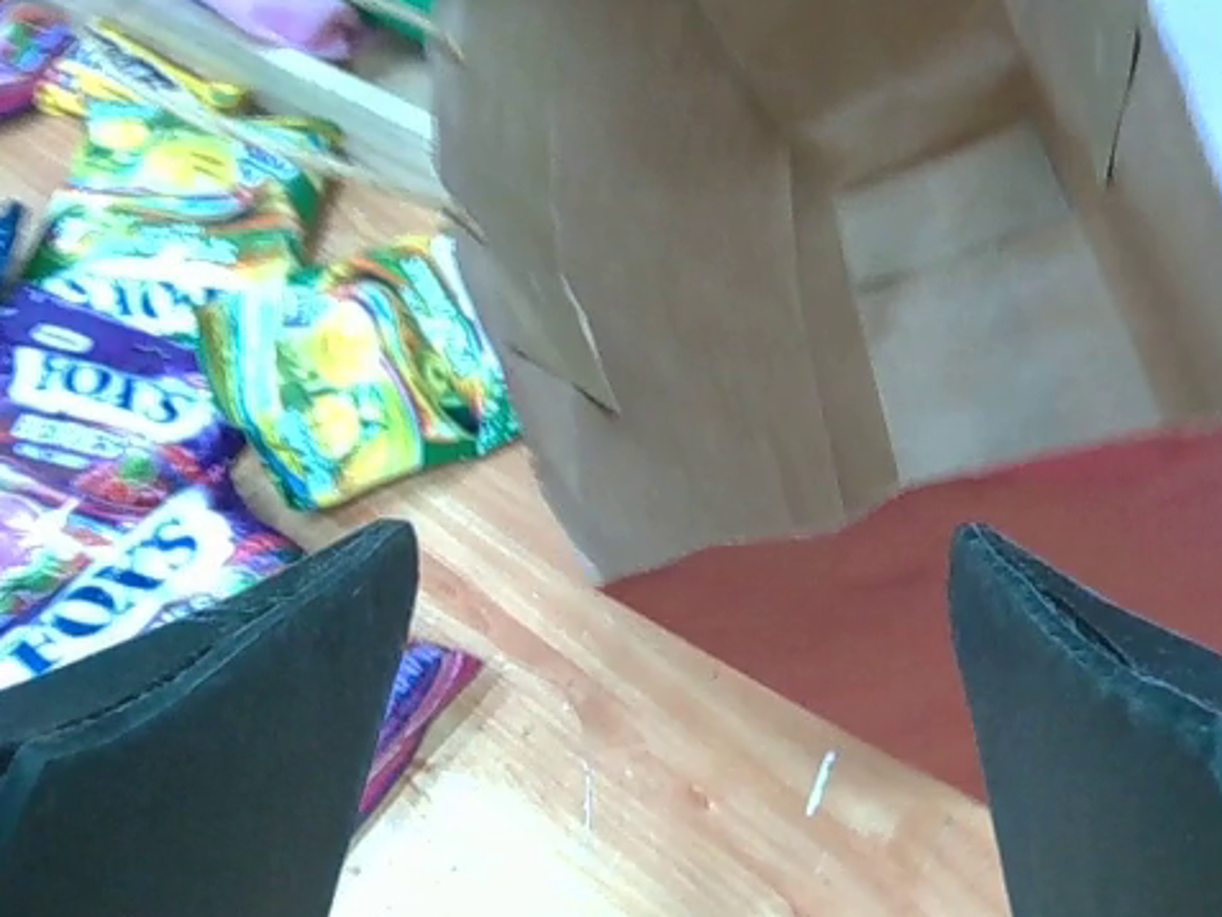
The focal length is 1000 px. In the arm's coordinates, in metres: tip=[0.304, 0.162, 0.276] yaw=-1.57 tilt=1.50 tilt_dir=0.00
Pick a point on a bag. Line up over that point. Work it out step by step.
Bag: at (933, 321)
Going straight down, the gripper lands at: (634, 894)
Gap right in the picture ≈ 0.127 m
Gap up in the picture ≈ 0.244 m
Picture right, in the arm's axes = (cos(yaw), sin(yaw)) = (cos(-1.57), sin(-1.57)) = (0.001, -1.000)
Picture up, in the arm's axes = (-sin(yaw), cos(yaw)) = (1.000, 0.001)
Move = gap right × picture right + gap up × picture up = 0.127 × (0.001, -1.000) + 0.244 × (1.000, 0.001) = (0.244, -0.127) m
Target = tip + move = (0.304, 0.162) + (0.244, -0.127) = (0.548, 0.035) m
Distance to move = √(0.244² + (-0.127)²) = 0.275 m
Lined up already (within 0.02 m)? 0.275 ≥ 0.02, so no
